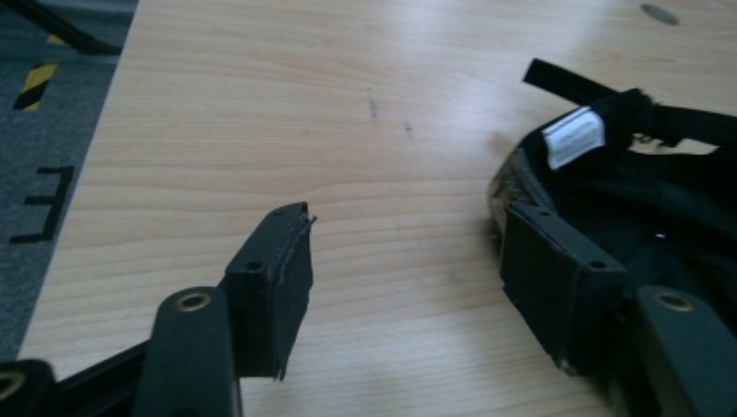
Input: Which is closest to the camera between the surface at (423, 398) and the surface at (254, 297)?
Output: The surface at (254, 297).
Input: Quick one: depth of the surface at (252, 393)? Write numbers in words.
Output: Five inches.
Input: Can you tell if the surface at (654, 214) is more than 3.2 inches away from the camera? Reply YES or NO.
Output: YES.
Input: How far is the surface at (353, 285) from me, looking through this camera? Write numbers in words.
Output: Seven inches.
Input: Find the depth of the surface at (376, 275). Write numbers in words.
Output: Seven inches.
